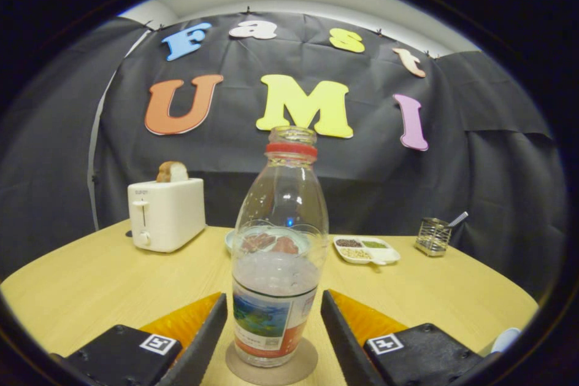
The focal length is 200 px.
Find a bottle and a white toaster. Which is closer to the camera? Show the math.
Bottle: pixel (280, 240), depth ≈ 10.8 cm
White toaster: pixel (165, 203), depth ≈ 36.1 cm
Comparison: 10.8 < 36.1
Closer: bottle
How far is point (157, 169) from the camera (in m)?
0.619
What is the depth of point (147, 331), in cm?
7.8
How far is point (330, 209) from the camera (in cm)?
68.7
